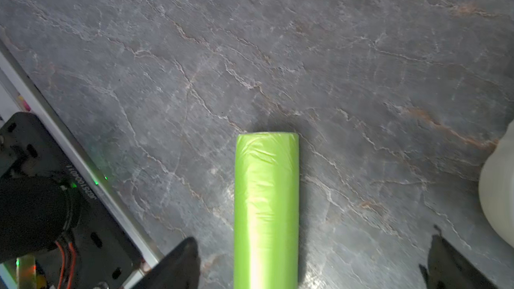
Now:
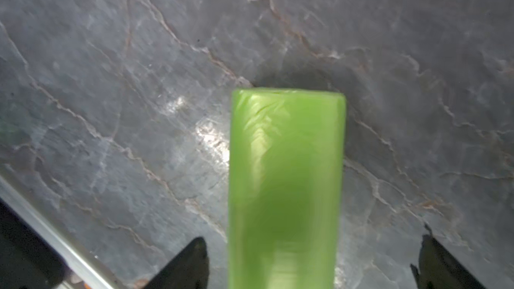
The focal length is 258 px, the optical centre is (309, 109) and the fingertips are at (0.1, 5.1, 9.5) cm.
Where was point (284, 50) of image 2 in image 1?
[268, 113]
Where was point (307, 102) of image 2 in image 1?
[275, 138]
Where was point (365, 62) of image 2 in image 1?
[314, 115]
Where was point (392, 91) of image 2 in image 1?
[333, 131]
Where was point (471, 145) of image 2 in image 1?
[388, 162]
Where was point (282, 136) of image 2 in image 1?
[260, 158]
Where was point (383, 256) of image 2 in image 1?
[339, 244]
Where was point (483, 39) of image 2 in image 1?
[385, 95]
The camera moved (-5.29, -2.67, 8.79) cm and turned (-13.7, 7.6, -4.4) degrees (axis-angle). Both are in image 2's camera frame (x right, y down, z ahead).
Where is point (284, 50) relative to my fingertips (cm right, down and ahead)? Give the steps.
In image 1: (268, 113)
Lens distortion: small
Without the rotation = (268, 113) rotated by (13.7, -7.6, 4.4) degrees = (232, 45)
Shift in x = 232 − 284 = -52 px
Pixels from centre = 232 − 309 = -77 px
Depth = (focal length × move right − pixels from centre × move ahead) ÷ shift = (258 × (-5.29) − (-77) × 8.79) ÷ (-52) = (-1364.82 − (-676.83)) ÷ (-52) = -687.99 ÷ (-52) = 13.2 cm
Right of the camera ≈ -1.3 cm
Down from the camera ≈ -2.8 cm
From the fingertips = (right, down, depth) − fingertips = (-1.3, -2.8, 13.2) − (0.1, 5.1, 9.5) = (-1.4, -7.9, 3.7) cm
Is that point where the fingertips would close? no
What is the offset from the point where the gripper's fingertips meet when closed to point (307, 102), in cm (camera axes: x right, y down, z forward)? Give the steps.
In image 1: (275, 138)
Lens distortion: small
Without the rotation = (275, 138) rotated by (13.7, -7.6, 4.4) degrees = (239, 72)
Shift in x = 239 − 307 = -68 px
Pixels from centre = 239 − 309 = -70 px
Depth = (focal length × move right − pixels from centre × move ahead) ÷ shift = (258 × (-5.29) − (-70) × 8.79) ÷ (-68) = (-1364.82 − (-615.3)) ÷ (-68) = -749.52 ÷ (-68) = 11.0 cm
Right of the camera = (x − centre x) × depth ÷ focal length = (307 − 309) × 11.0 ÷ 258 = -0.1 cm
Down from the camera = (y − centre y) × depth ÷ focal length = (102 − 109) × 11.0 ÷ 258 = -0.3 cm
From the fingertips = (right, down, depth) − fingertips = (-0.1, -0.3, 11.0) − (0.1, 5.1, 9.5) = (-0.2, -5.4, 1.5) cm
Is that point where the fingertips would close? no
